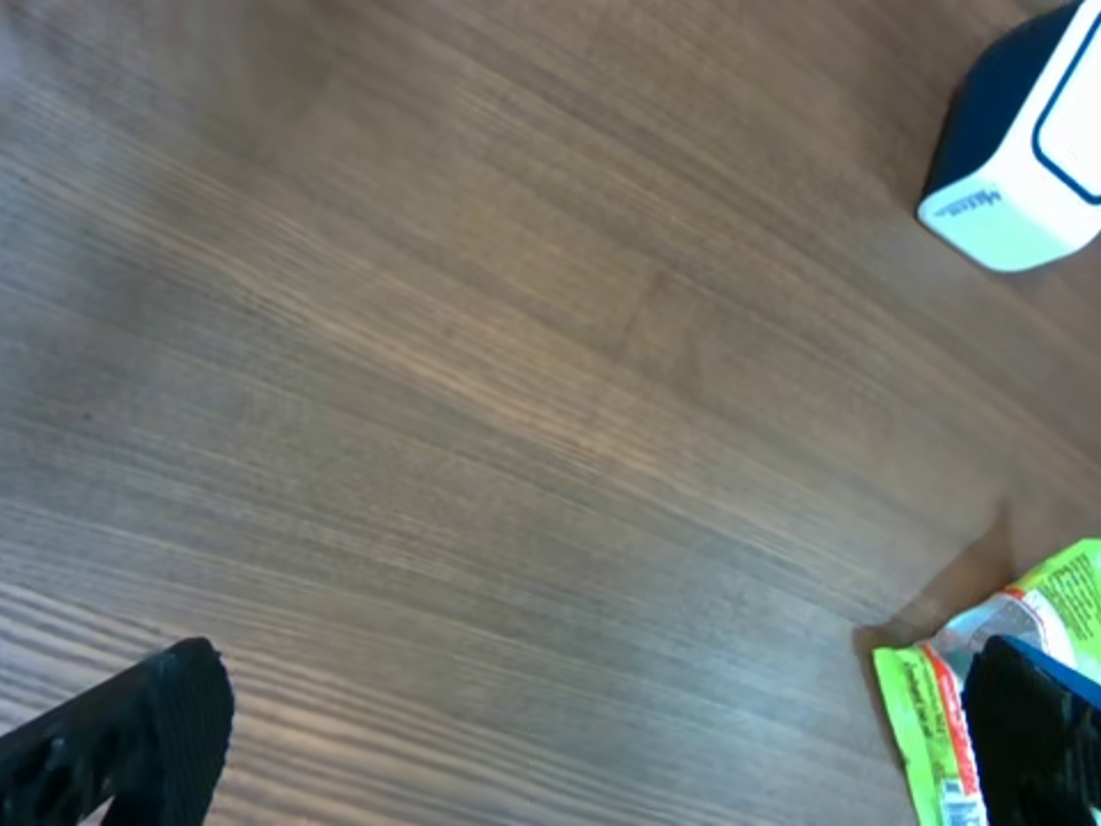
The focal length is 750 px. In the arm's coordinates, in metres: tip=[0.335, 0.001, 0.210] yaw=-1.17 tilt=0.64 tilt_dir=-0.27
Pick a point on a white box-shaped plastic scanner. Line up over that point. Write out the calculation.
White box-shaped plastic scanner: pixel (1067, 99)
Where the gripper would land: (367, 511)
Offset right in the image ≈ 0.324 m
Offset up in the image ≈ 0.203 m
Image right, in the arm's axes = (cos(yaw), sin(yaw)) = (cos(-1.17), sin(-1.17)) = (0.390, -0.921)
Image up, in the arm's axes = (-sin(yaw), cos(yaw)) = (0.921, 0.390)
Move = offset right · image right + offset up · image up = 0.324 · (0.390, -0.921) + 0.203 · (0.921, 0.390) = (0.313, -0.219) m
Target = tip + move = (0.335, 0.001) + (0.313, -0.219) = (0.648, -0.218) m
Distance to move = √(0.313² + (-0.219)²) = 0.382 m
Already lined up (within 0.02 m)? 0.382 ≥ 0.02, so no
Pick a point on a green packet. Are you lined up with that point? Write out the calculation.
Green packet: pixel (1063, 609)
Where the gripper would land: (367, 511)
Offset right in the image ≈ 0.376 m
Offset up in the image ≈ -0.065 m
Image right, in the arm's axes = (cos(yaw), sin(yaw)) = (cos(-1.17), sin(-1.17)) = (0.390, -0.921)
Image up, in the arm's axes = (-sin(yaw), cos(yaw)) = (0.921, 0.390)
Move = offset right · image right + offset up · image up = 0.376 · (0.390, -0.921) + (-0.065) · (0.921, 0.390) = (0.087, -0.372) m
Target = tip + move = (0.335, 0.001) + (0.087, -0.372) = (0.422, -0.371) m
Distance to move = √(0.087² + (-0.372)²) = 0.382 m
Lined up (within 0.02 m)? 0.382 ≥ 0.02, so no
